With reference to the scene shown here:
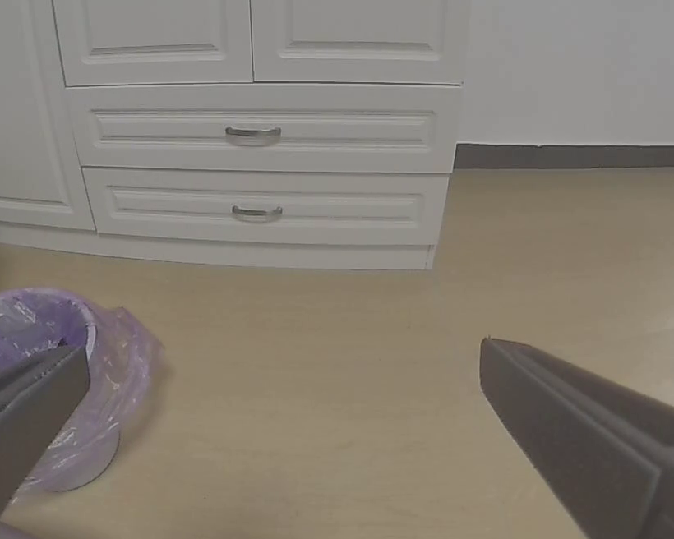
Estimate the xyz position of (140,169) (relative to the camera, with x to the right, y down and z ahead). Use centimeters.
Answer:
(-41.3, -19.6, 82.7)

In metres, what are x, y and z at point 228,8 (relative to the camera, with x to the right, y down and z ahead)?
(-0.185, -0.446, 0.630)

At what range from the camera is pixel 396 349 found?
33.46 inches

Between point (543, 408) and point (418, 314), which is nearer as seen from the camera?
point (543, 408)

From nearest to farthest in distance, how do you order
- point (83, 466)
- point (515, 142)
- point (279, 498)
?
point (83, 466), point (279, 498), point (515, 142)

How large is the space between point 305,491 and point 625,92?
158.3 cm

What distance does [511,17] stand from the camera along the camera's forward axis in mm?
1156

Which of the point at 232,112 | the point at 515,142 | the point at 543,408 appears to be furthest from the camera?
the point at 515,142

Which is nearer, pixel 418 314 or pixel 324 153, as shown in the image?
pixel 324 153

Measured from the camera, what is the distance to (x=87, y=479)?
56.6 cm

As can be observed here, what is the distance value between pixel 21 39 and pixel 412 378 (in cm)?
101.0

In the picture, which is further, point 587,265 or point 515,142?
point 515,142

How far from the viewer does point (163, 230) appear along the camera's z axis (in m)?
0.932

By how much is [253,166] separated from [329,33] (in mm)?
304

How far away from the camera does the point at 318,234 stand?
3.096ft

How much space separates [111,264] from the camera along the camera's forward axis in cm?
97.6

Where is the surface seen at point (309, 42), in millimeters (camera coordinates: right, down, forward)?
(-41, -395, 678)

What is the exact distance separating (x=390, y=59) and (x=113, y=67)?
537mm

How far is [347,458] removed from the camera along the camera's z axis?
672 mm

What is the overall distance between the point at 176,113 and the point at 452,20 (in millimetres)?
553

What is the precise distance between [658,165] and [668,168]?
64mm

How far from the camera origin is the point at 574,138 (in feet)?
4.722

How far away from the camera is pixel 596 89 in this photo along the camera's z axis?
1.316 meters
